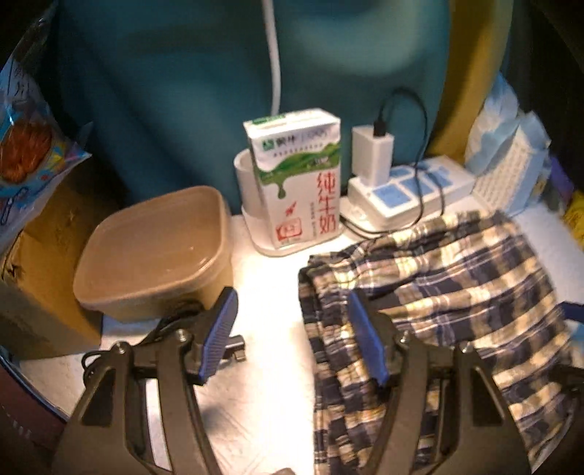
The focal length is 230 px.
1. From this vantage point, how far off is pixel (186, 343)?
Approximately 0.070 metres.
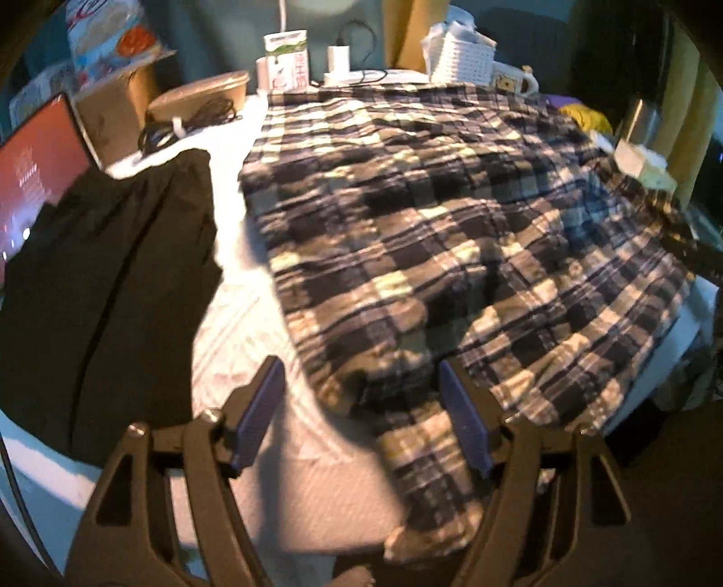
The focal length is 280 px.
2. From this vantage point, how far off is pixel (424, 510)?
Approximately 0.088 metres.
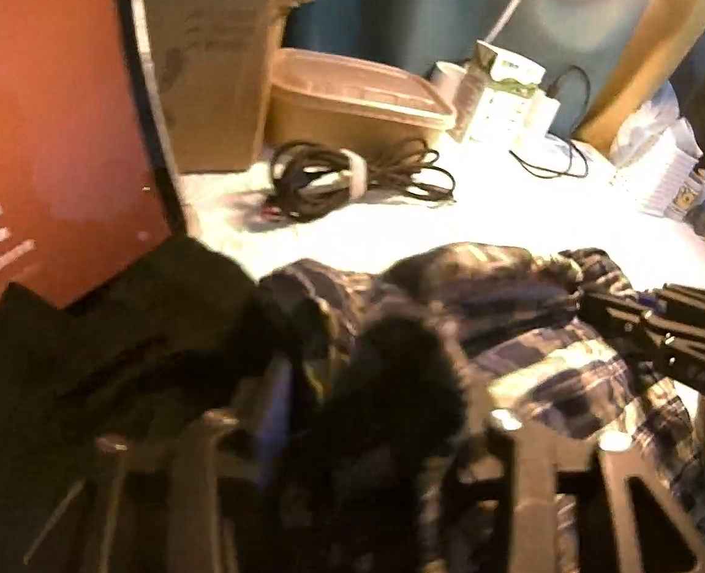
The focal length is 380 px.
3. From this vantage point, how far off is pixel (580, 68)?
Approximately 0.334 metres.
